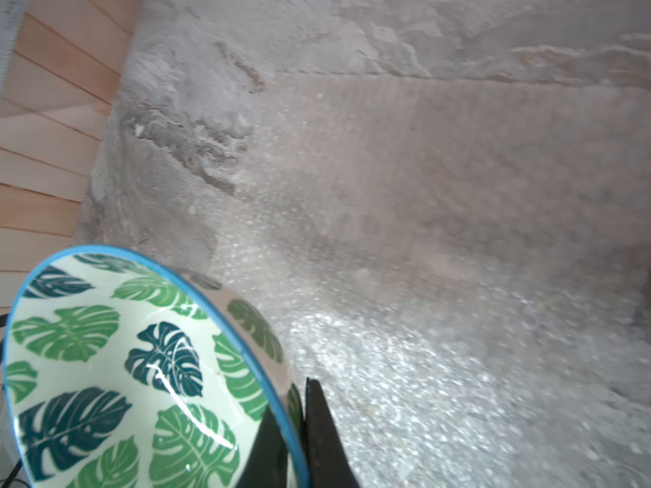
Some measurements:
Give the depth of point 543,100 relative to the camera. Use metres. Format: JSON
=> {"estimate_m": 0.200}
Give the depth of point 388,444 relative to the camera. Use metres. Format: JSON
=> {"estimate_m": 0.209}
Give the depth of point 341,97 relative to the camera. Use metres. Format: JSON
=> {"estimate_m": 0.259}
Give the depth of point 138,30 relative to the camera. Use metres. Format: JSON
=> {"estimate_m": 0.420}
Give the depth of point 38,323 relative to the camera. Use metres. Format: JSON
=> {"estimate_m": 0.095}
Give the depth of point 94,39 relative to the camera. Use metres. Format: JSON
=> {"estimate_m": 0.415}
